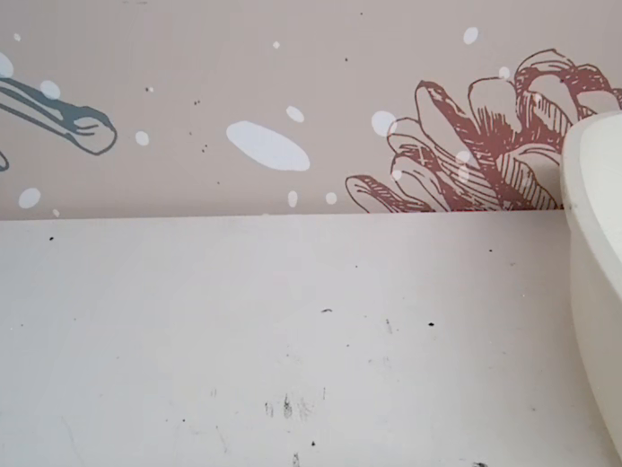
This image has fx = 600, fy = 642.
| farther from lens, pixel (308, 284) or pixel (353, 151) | pixel (353, 151) |
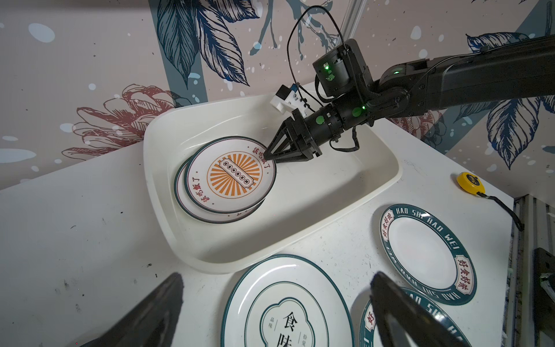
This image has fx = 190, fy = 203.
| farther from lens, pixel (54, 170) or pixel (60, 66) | pixel (54, 170) |
